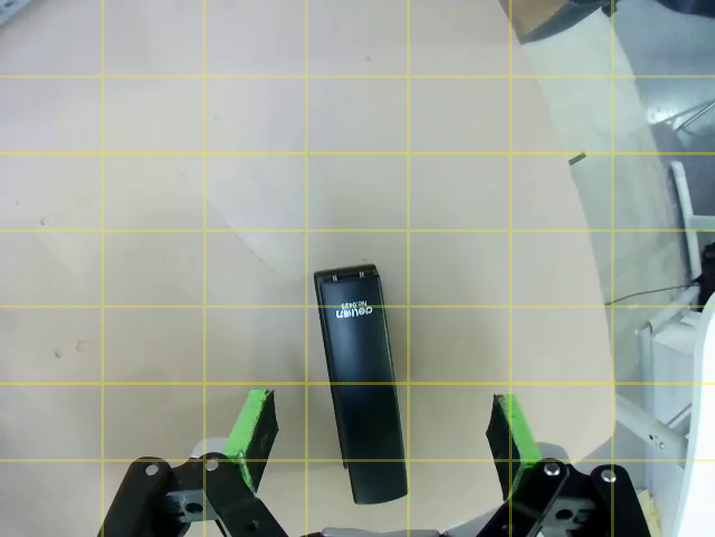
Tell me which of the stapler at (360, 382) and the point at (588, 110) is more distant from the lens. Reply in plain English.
The point at (588, 110) is deeper.

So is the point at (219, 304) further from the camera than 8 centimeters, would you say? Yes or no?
Yes

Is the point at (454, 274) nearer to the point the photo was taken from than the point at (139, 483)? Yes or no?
No

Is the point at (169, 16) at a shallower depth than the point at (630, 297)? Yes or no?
Yes

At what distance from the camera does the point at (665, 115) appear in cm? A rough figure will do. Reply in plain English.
Roughly 115 centimeters.

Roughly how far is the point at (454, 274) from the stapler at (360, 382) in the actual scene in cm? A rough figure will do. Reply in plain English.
Close to 8 centimeters.

